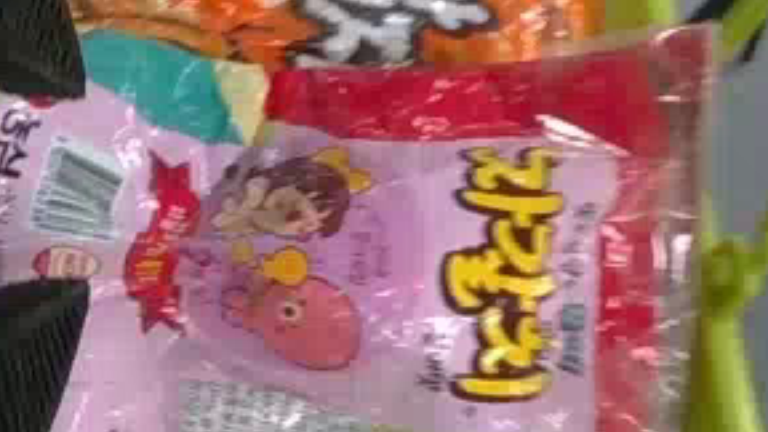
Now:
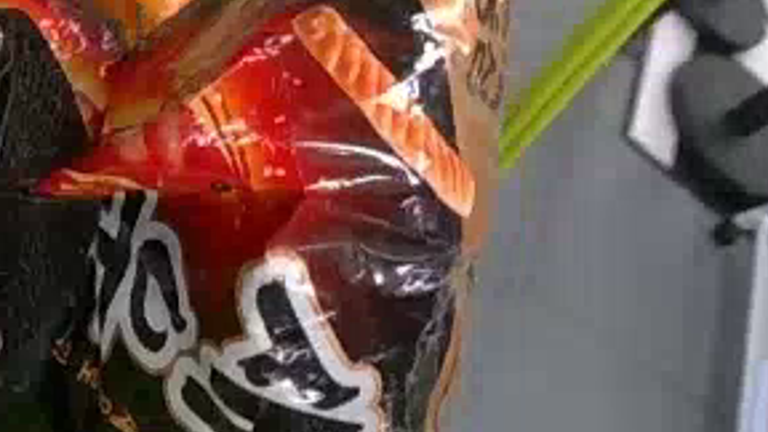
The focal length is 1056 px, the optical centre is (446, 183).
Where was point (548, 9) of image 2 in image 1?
[755, 108]
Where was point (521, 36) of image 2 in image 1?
[730, 136]
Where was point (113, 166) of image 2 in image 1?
moved
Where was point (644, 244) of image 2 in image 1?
out of view
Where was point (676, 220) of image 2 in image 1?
out of view
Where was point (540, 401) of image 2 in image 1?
out of view
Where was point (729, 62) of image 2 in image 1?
out of view
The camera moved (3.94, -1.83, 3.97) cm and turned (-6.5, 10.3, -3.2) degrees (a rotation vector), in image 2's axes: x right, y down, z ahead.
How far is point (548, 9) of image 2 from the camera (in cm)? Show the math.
In image 1: (755, 108)
Lens distortion: small
Corrected for the turn = (755, 108) rotated by (6.5, -10.3, 3.2) degrees = (567, 3)
Shift in x = 567 − 548 = 19 px
Pixels from centre = 567 − 446 = 121 px
Depth = (focal length × move right − pixels from centre × move ahead) / shift = (1056 × 3.94 − 121 × 3.97) / 19 = (4160.64 − 480.37) / 19 = 3680.27 / 19 = 193.7 cm
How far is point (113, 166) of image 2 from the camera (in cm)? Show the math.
In image 1: it moved, so can't triangulate
Depth ≈ 17.0 cm
